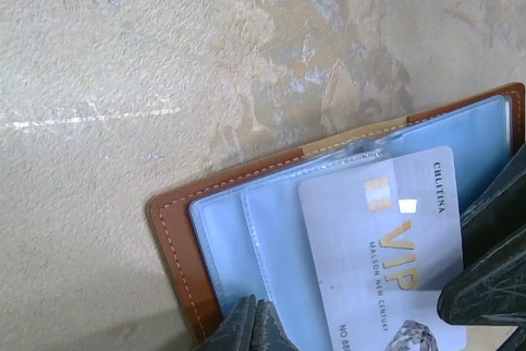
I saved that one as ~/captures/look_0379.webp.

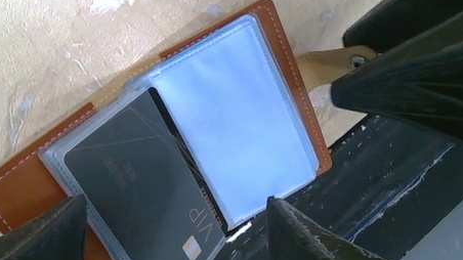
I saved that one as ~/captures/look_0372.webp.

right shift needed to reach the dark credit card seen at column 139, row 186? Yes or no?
no

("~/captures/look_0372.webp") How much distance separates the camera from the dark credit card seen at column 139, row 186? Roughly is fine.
about 6 inches

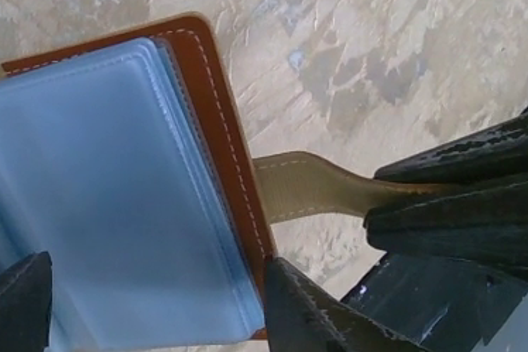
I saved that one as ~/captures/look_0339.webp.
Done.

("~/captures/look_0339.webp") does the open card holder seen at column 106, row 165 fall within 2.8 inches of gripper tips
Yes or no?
yes

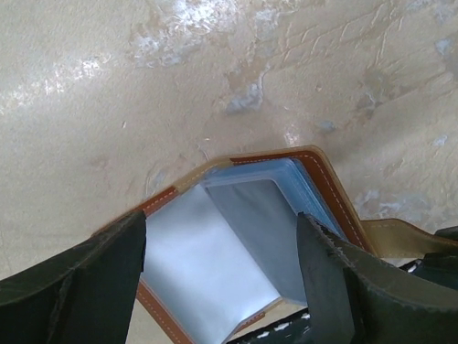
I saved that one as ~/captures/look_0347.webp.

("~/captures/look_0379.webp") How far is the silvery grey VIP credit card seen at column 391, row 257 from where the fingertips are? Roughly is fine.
about 2 inches

